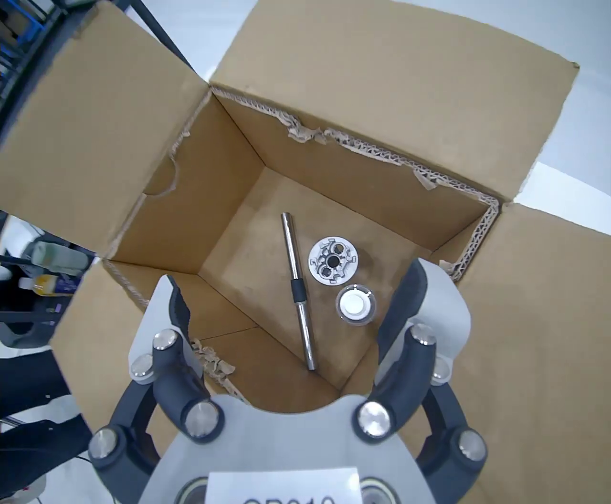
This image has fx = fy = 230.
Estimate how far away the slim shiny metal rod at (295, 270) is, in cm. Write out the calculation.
Real size ≈ 22.0 cm
Opposite edges: (285, 212), (312, 370)
Size in pixels = √((312 − 285)² + (370 − 212)²) = 160 px
Depth = focal length × real size ÷ size in pixels = 230 × 22.0 ÷ 160 = 31.6 cm
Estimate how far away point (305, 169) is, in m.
0.293
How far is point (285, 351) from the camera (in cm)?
31.6
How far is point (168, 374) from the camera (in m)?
0.069
